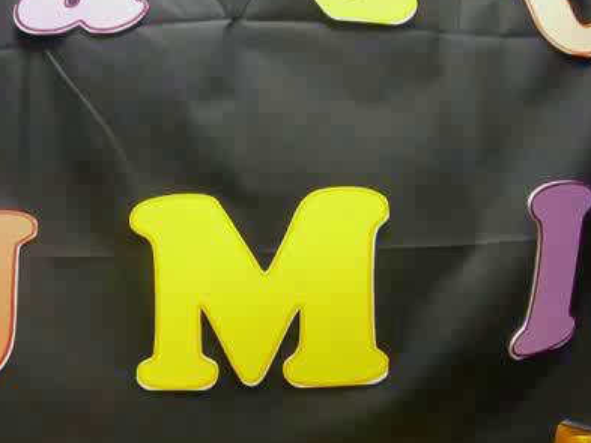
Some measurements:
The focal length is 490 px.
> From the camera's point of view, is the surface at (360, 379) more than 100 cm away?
No
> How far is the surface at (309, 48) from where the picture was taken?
I'd say 66.7 cm.
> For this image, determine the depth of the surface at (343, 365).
Roughly 59.7 cm from the viewpoint.
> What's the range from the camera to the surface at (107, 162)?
Close to 57.1 cm.
